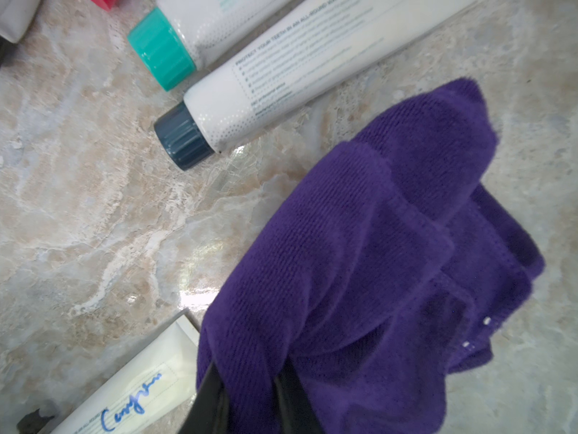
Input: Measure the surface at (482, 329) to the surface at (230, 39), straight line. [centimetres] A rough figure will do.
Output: 21 centimetres
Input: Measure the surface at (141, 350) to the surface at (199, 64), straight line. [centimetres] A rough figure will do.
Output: 18 centimetres
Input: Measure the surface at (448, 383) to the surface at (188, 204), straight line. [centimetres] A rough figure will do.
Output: 21 centimetres
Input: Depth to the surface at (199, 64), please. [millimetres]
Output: 117 millimetres
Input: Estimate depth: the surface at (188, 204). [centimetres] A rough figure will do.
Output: 14 centimetres
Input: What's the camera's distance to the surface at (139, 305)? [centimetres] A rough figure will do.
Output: 15 centimetres
